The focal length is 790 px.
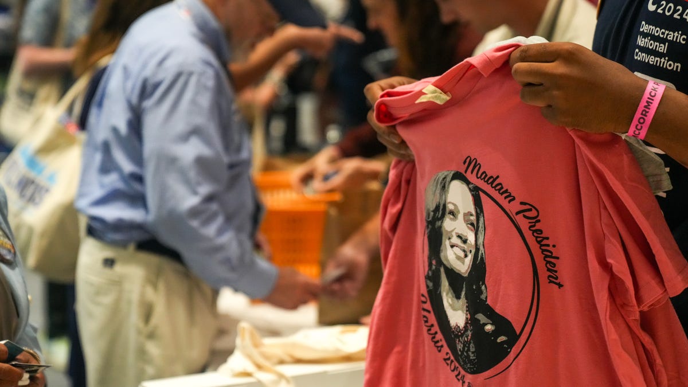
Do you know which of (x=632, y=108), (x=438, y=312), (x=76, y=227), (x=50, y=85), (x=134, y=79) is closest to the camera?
(x=632, y=108)

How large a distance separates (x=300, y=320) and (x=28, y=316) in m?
1.28

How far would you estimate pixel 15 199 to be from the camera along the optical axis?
2479mm

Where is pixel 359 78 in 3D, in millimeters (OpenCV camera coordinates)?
(73, -552, 3785)

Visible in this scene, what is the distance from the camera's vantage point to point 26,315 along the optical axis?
53.5 inches

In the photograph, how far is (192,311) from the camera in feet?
7.10

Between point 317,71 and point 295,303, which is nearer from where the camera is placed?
point 295,303

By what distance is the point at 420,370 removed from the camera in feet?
4.77

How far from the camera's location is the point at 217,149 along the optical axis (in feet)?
6.54

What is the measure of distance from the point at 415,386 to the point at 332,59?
10.4 feet

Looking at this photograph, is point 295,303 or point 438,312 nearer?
point 438,312

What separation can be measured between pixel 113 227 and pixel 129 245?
0.22 feet

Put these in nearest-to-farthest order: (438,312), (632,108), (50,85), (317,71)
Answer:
1. (632,108)
2. (438,312)
3. (50,85)
4. (317,71)

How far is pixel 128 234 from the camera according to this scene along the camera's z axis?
2.05 meters

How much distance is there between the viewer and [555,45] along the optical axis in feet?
3.47

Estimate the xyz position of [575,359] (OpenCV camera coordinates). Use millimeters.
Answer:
(354, 253, 1205)

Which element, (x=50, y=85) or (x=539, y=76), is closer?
(x=539, y=76)

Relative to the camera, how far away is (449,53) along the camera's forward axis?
7.95 ft

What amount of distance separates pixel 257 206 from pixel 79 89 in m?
0.76

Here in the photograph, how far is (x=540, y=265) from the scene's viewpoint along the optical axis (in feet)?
3.98

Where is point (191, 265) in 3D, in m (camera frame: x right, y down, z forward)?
(-0.39, 0.18, 2.03)

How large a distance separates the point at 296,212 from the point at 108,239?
36.4 inches

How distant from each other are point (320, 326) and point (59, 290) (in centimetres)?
153
